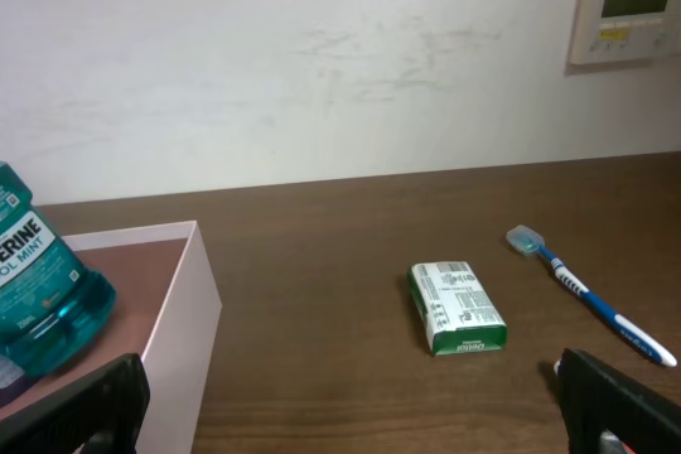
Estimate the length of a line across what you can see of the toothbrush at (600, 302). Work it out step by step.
Actual size: about 18.7 cm
Opposite edges: (512, 229), (676, 365)
Apparent size = sqrt((676 - 512)^2 + (365 - 229)^2) = 213 px
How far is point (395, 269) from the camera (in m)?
0.418
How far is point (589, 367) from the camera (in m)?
0.082
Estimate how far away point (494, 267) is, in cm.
40.5
